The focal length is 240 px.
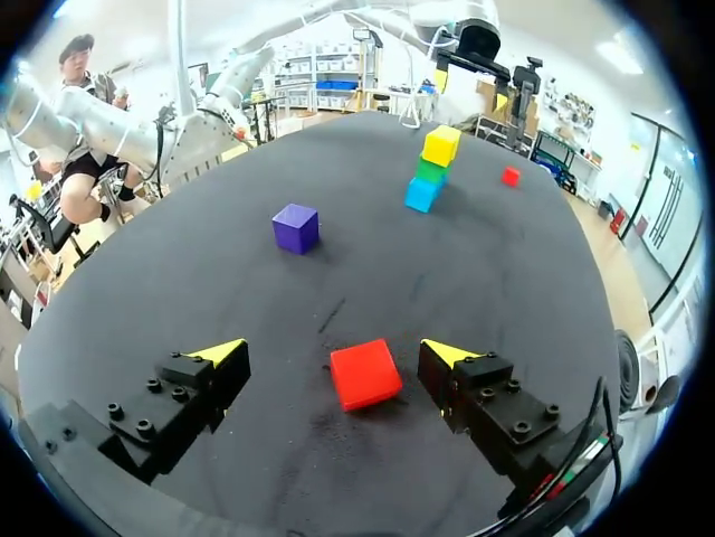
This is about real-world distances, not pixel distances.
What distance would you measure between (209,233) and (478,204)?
345 millimetres

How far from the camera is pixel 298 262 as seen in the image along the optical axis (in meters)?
0.20

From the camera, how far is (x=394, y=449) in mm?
99

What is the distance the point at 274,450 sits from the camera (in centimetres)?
9.6

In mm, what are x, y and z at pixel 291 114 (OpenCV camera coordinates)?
(-870, -2499, 3439)

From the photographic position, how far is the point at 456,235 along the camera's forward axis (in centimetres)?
23.3

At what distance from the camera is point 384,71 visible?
3.33 m

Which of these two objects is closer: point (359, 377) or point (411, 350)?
point (359, 377)

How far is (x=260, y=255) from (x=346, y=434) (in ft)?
0.53

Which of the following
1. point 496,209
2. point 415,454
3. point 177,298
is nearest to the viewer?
point 415,454

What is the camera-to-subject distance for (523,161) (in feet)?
1.64

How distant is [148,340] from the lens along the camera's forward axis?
0.13 meters

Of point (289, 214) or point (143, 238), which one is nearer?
point (289, 214)

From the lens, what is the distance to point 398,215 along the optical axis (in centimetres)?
25.4

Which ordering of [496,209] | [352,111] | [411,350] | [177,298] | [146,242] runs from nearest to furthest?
[411,350] → [177,298] → [146,242] → [496,209] → [352,111]

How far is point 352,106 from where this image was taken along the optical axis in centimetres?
402.6

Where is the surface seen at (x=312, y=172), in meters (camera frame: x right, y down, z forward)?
(-0.043, -0.127, 0.326)

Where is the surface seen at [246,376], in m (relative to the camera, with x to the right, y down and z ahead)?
(-0.045, 0.054, 0.095)

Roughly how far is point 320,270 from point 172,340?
0.14 m

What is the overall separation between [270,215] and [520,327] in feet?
0.88

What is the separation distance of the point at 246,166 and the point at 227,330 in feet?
0.99

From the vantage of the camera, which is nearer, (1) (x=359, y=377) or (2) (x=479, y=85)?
(1) (x=359, y=377)

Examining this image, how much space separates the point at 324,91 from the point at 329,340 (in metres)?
5.36
